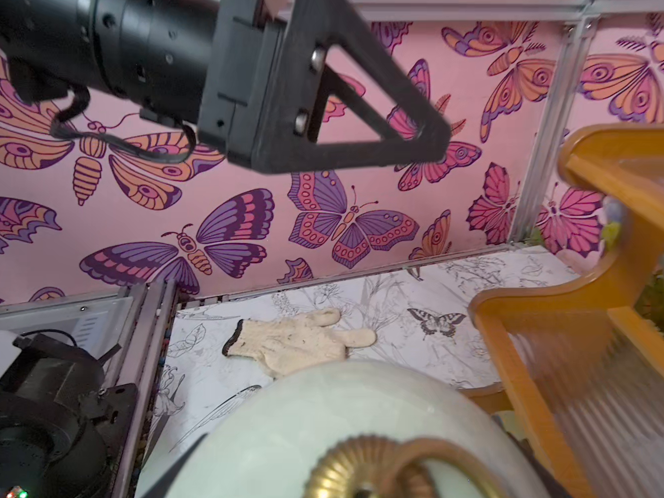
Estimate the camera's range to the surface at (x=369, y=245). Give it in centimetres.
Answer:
around 68.6 centimeters
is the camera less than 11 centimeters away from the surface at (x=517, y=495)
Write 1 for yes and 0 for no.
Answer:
1
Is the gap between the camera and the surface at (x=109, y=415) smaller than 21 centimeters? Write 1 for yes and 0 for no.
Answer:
0
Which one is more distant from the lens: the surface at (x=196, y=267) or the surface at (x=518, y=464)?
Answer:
the surface at (x=196, y=267)
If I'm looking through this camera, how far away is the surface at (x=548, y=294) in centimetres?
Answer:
around 29.0 centimeters
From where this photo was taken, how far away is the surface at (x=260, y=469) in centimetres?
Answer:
around 6.0 centimeters
